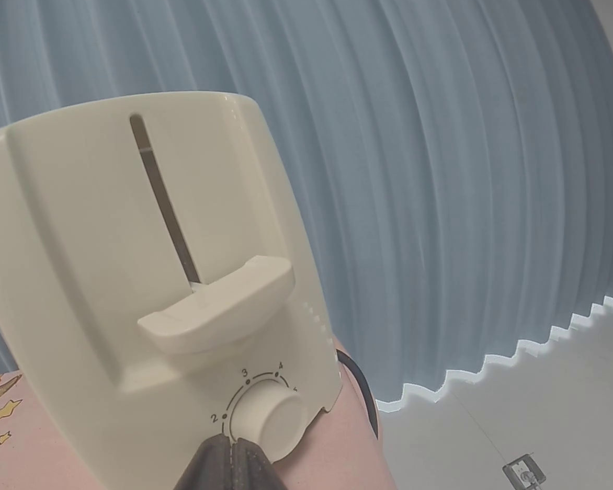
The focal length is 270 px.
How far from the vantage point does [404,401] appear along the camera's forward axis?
0.979 meters

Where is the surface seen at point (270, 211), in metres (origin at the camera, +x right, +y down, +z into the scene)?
(-0.013, -0.013, 0.104)

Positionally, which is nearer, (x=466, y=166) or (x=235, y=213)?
(x=235, y=213)

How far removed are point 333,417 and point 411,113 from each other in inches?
33.71

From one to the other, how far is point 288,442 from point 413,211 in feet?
2.766

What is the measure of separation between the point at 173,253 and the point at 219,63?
31.60 inches

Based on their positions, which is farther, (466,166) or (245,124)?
(466,166)

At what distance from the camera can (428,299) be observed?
3.021 feet

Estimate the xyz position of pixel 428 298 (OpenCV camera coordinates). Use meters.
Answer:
(0.424, 0.167, 0.919)

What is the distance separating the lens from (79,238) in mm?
54

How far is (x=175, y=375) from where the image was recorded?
0.222ft

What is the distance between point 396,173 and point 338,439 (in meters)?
0.796

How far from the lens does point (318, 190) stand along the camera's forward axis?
2.539 ft

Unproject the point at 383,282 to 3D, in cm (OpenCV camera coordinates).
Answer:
(24.6, 11.1, 86.9)

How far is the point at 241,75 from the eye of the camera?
2.321 ft

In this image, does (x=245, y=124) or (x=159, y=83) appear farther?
(x=159, y=83)

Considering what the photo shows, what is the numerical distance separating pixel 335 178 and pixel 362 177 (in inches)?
3.04

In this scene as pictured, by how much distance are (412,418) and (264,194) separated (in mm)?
1115

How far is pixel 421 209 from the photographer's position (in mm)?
840

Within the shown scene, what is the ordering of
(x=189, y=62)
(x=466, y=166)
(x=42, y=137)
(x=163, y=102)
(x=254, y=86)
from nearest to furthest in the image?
1. (x=42, y=137)
2. (x=163, y=102)
3. (x=189, y=62)
4. (x=254, y=86)
5. (x=466, y=166)

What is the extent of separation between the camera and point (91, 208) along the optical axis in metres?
0.058

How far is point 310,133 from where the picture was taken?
2.462ft

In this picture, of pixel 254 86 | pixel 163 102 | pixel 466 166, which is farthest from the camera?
pixel 466 166
